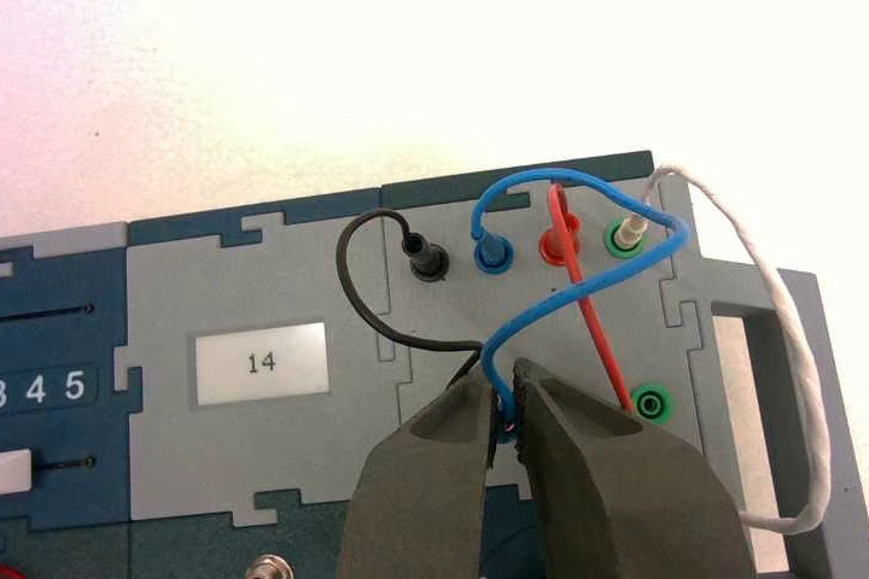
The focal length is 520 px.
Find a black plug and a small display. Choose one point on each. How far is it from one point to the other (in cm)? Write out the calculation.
Black plug: pixel (427, 256), depth ≈ 16.5 cm
Small display: pixel (256, 364), depth ≈ 18.5 cm
Difference across the image ≈ 7.4 cm
Depth difference = 18.5 − 16.5 = 2.0 cm
Distance = √(difference across the image² + depth difference²) = √(7.4² + 2.0²) = 7.7 cm
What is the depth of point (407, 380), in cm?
18.0
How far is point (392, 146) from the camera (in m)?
0.273
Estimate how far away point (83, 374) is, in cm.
18.7
